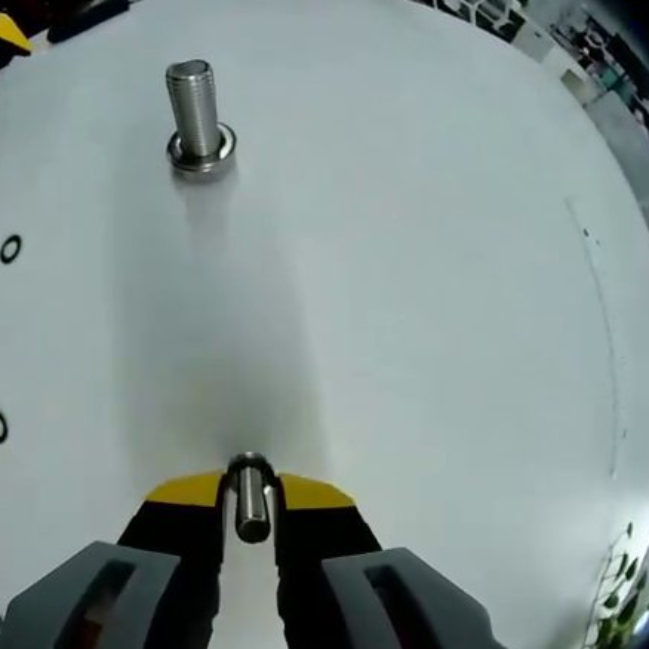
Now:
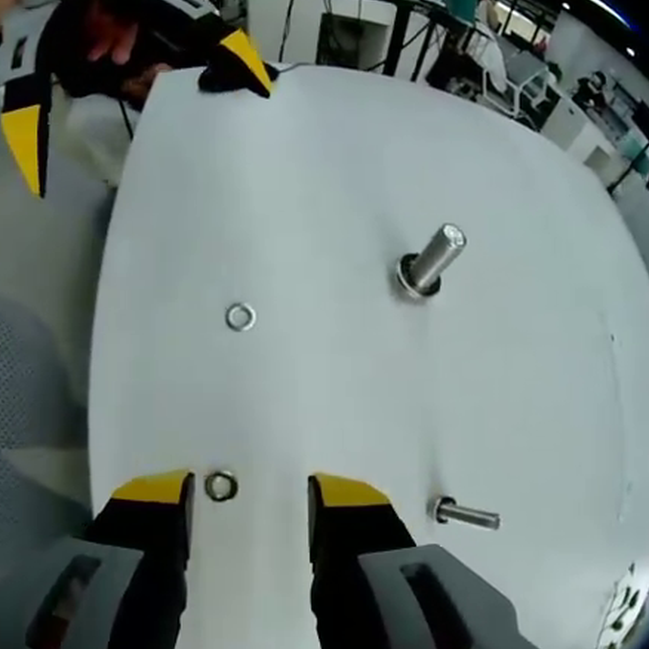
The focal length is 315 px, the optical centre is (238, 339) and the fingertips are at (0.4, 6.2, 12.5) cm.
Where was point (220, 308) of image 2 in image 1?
[0, 246]
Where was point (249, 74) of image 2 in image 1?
[9, 44]
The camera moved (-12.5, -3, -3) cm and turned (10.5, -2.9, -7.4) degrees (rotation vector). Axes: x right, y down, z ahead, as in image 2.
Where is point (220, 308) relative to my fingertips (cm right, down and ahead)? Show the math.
In image 1: (0, 246)
Lens distortion: too large to triangulate
Estimated depth ≈ 20.1 cm
Right of the camera = (x - centre x) * depth / focal length = (220 - 238) * 20.1 / 315 = -1.1 cm
Down from the camera = (y - centre y) * depth / focal length = (308 - 339) * 20.1 / 315 = -2.0 cm
From the fingertips = (right, down, depth) - fingertips = (-1.1, -2.0, 20.1) - (0.4, 6.2, 12.5) = (-1.5, -8.2, 7.6) cm
Would closing now pinch that exact spot? no
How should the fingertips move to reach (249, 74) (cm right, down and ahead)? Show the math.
In image 1: (9, 44)
Lens distortion: too large to triangulate
Estimated depth ≈ 13.8 cm
Right of the camera ≈ 0.7 cm
Down from the camera ≈ -15.8 cm
From the fingertips = (right, down, depth) - fingertips = (0.7, -15.8, 13.8) - (0.4, 6.2, 12.5) = (0.3, -22.0, 1.3) cm
Would closing now pinch that exact spot? no
